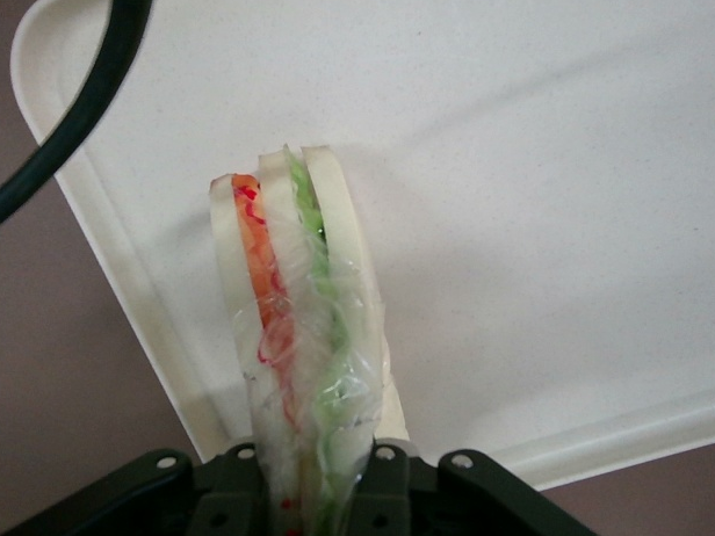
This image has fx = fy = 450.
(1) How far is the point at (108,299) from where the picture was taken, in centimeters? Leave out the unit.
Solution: 20.9
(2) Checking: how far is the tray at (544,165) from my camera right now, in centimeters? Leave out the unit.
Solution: 18.5
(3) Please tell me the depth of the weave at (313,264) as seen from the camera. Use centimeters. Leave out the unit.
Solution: no weave in this image
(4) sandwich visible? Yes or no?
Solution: yes
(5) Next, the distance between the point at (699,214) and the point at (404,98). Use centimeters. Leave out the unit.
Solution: 13.3
